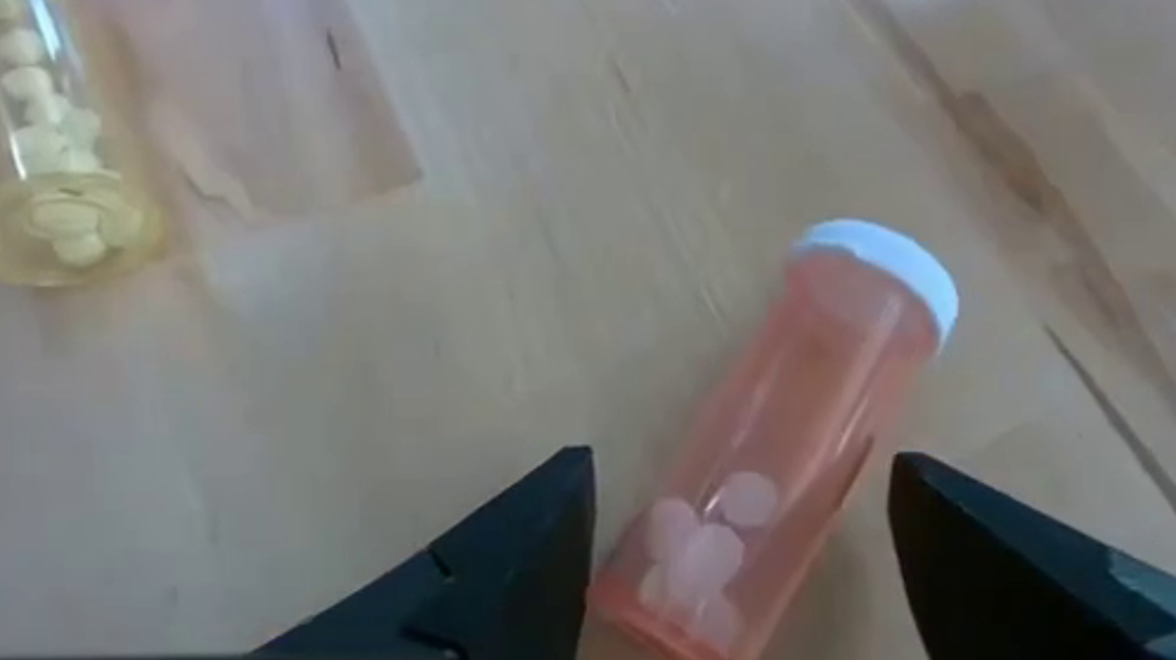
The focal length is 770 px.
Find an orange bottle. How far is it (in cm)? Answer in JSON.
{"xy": [715, 554], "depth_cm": 9.4}
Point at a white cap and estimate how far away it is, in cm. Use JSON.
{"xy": [888, 249], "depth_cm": 9.8}
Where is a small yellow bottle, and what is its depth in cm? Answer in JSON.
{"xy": [57, 223], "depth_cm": 10.5}
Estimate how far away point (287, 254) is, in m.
0.109
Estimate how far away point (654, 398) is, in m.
0.110
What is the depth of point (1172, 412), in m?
0.124
